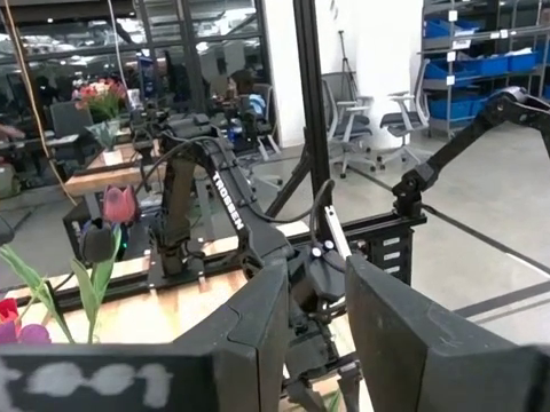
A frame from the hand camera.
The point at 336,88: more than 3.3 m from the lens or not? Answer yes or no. Yes
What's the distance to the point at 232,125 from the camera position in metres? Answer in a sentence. The image puts the point at 232,125 at a depth of 2.50 m.
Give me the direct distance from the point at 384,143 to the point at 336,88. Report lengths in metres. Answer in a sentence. The estimated distance from the point at 336,88 to the point at 384,143 is 0.93 m.
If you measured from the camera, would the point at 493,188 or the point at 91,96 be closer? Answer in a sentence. Comparing the point at 493,188 and the point at 91,96, the smaller distance from the camera belongs to the point at 91,96.
